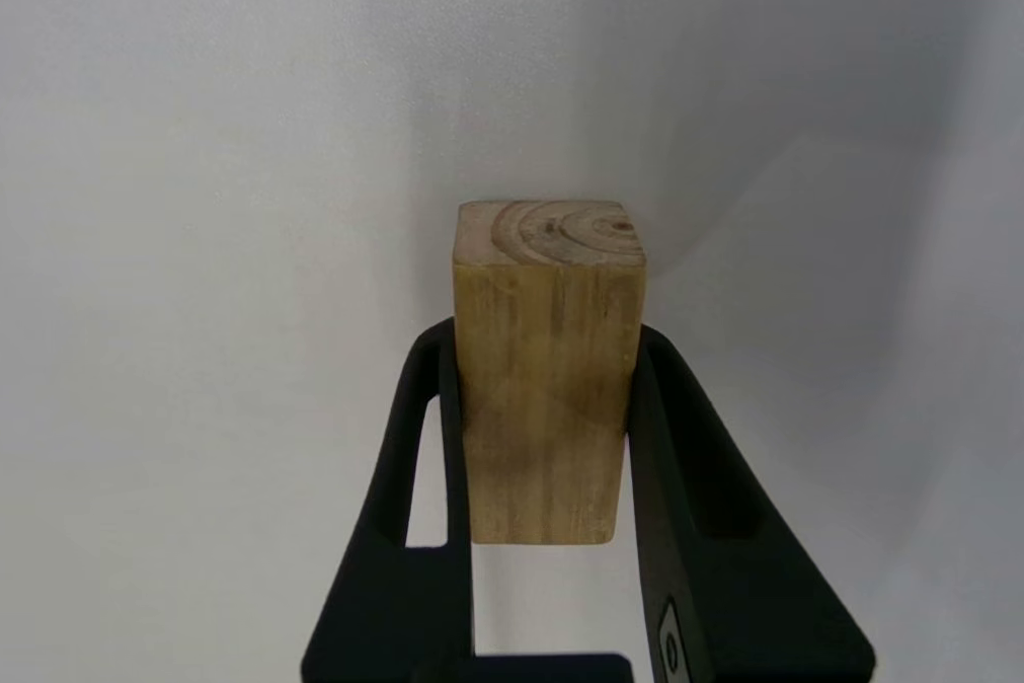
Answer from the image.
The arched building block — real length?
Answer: 0.063 metres
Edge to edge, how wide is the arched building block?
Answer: 0.027 metres
